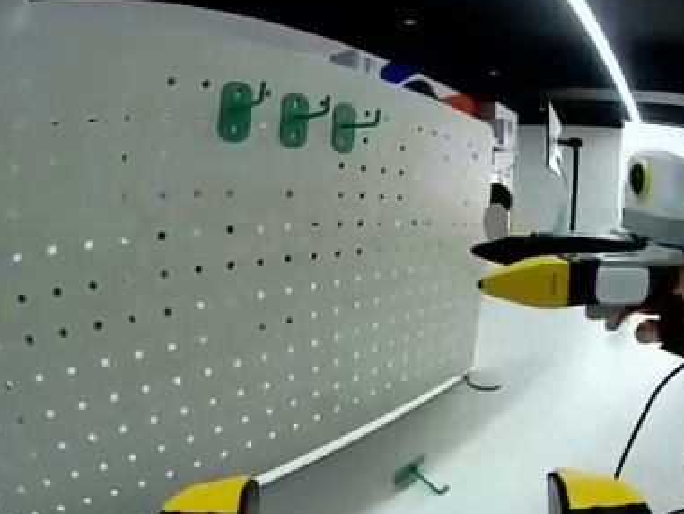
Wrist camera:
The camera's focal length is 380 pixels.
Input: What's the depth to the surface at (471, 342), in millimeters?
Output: 529 millimeters
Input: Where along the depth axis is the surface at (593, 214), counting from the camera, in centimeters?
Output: 473.4 centimeters
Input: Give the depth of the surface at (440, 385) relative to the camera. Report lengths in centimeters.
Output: 49.1 centimeters
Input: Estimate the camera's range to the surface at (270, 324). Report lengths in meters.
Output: 0.301 meters
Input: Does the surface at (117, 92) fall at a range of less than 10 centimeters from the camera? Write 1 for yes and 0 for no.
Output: 0
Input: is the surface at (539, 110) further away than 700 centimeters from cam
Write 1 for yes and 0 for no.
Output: 0
